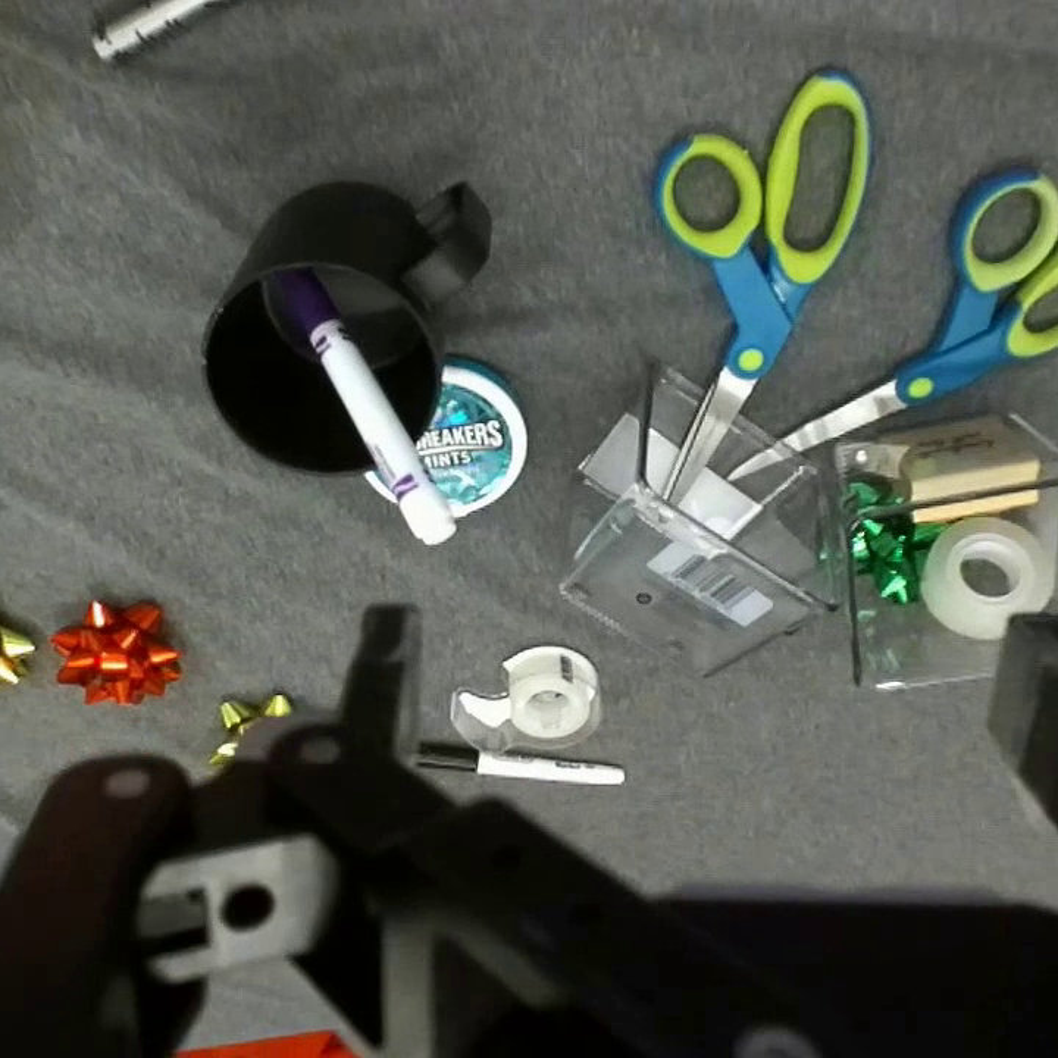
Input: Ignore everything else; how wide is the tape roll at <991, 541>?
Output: 5.6 cm
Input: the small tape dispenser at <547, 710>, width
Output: 8.3 cm
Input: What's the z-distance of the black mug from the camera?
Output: 39.9 cm
